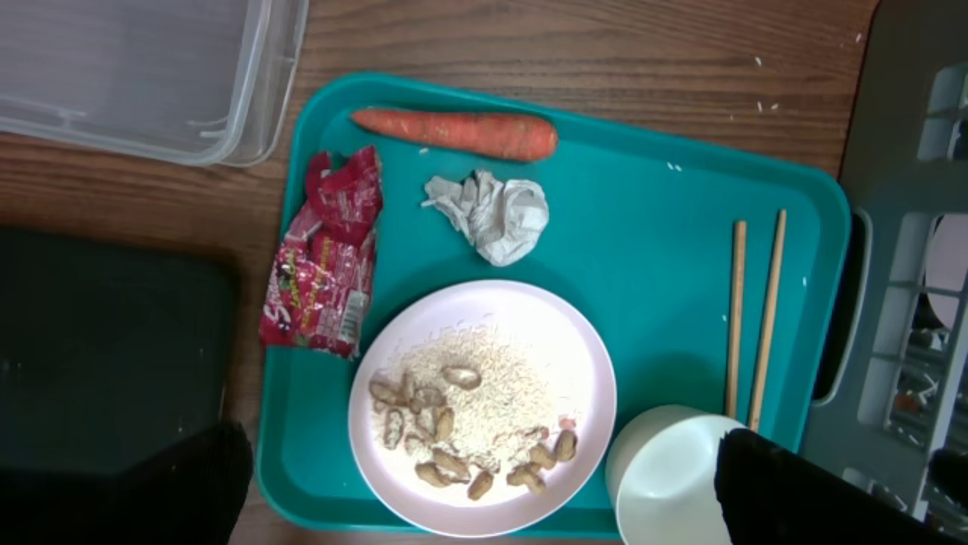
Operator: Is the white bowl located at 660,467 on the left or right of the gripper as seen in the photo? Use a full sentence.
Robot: To grasp the white bowl located at 660,467, the jaws have to slide right.
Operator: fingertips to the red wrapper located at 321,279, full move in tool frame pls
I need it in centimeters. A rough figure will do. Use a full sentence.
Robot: Using the gripper's own axes, the move from the fingertips to the red wrapper located at 321,279 is 10cm left, 6cm down and 20cm forward.
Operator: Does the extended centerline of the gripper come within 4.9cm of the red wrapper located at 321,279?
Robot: no
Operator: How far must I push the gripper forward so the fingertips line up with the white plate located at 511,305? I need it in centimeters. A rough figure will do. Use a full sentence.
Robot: The axial distance from the jaws to the white plate located at 511,305 is 22cm.
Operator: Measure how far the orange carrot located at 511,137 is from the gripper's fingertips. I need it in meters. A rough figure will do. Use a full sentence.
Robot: The distance from the fingertips to the orange carrot located at 511,137 is 0.24m.
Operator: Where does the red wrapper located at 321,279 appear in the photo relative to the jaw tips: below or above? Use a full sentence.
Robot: In the photo, the red wrapper located at 321,279 is above the jaw tips.
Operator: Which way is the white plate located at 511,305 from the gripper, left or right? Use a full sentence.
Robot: Measured against the claw, the white plate located at 511,305 lies right.
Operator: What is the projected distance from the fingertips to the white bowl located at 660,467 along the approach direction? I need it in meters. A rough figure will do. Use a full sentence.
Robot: The fingertips would draw even with the white bowl located at 660,467 after a forward move of 0.21m.
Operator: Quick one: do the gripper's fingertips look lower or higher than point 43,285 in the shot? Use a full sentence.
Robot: The gripper's fingertips are lower in the shot.
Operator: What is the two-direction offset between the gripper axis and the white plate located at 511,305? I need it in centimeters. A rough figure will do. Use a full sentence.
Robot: In the end effector's frame, pointing the fingers straight at the white plate located at 511,305 calls for a shift of 2cm right and 10cm down.
